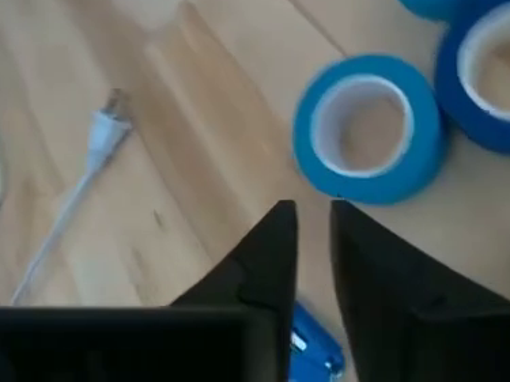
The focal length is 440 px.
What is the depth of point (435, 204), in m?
0.181
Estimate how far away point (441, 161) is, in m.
0.178
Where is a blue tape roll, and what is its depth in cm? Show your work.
Position in the image: (370, 76)
Edge pixels: (368, 55), (368, 203)
Size in pixels = 203 - 55 = 148 px
Physical size: about 6.1 cm
Depth = focal length * physical size / size in pixels = 440 * 6.1 / 148 = 18.1 cm
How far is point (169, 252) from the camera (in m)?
0.247
